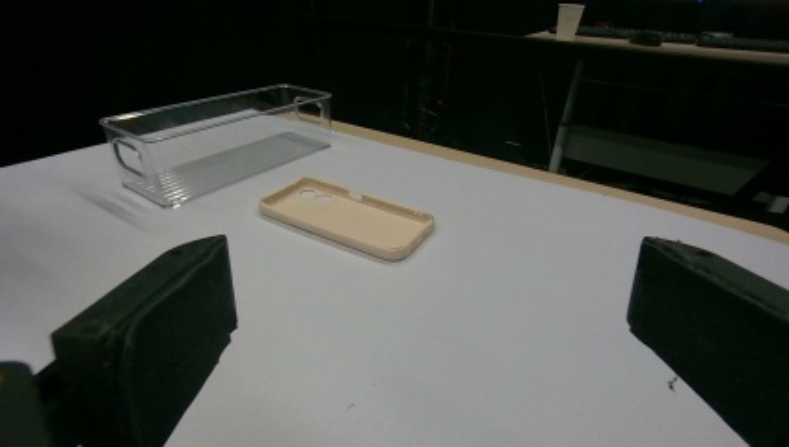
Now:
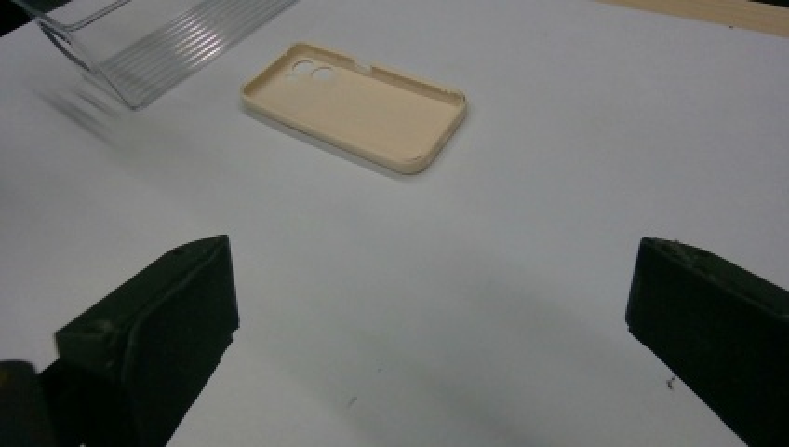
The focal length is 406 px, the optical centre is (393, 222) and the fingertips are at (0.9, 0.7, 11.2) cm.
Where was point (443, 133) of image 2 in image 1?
[418, 236]
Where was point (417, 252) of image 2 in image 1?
[401, 308]
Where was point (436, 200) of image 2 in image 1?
[414, 277]
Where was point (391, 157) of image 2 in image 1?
[379, 246]
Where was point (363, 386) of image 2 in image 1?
[359, 396]
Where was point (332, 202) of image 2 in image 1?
[330, 274]
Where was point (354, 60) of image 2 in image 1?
[349, 191]
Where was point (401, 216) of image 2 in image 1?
[386, 286]
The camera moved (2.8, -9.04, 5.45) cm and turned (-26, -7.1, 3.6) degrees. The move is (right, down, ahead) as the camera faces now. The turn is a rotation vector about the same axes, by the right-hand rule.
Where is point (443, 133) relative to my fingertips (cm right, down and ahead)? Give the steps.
Match in image 1: (418, 236)
Lens distortion: small
Corrected for the turn = (418, 236) rotated by (26, 7.1, -3.6) degrees = (470, 36)
Shift in y = 36 - 133 = -97 px
Pixels from centre = 36 - 222 = -186 px
Depth = (focal length × move down - pixels from centre × move ahead) / shift = (406 × (-9.04) - (-186) × 5.45) / (-97) = (-3670.24 - (-1013.7)) / (-97) = -2656.54 / (-97) = 27.4 cm
Right of the camera = (x - centre x) × depth / focal length = (443 - 393) × 27.4 / 406 = 3.4 cm
Down from the camera = (y - centre y) × depth / focal length = (133 - 222) × 27.4 / 406 = -6.0 cm
Offset = (right, down, depth) - fingertips = (3.4, -6.0, 27.4) - (0.9, 0.7, 11.2) = (2.5, -6.7, 16.2) cm
Between the fingers? no
